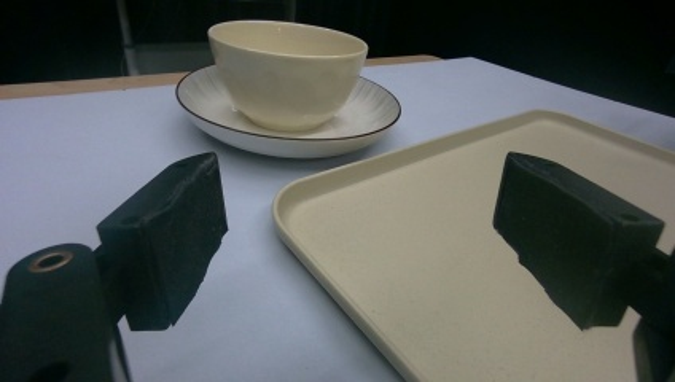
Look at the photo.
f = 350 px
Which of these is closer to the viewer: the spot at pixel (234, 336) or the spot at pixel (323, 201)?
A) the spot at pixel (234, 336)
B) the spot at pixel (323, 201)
A
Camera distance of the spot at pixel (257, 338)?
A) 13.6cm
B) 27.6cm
A
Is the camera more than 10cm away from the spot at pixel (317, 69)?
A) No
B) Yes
B
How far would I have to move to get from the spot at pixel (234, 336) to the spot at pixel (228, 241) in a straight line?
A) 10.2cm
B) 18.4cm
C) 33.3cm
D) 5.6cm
D
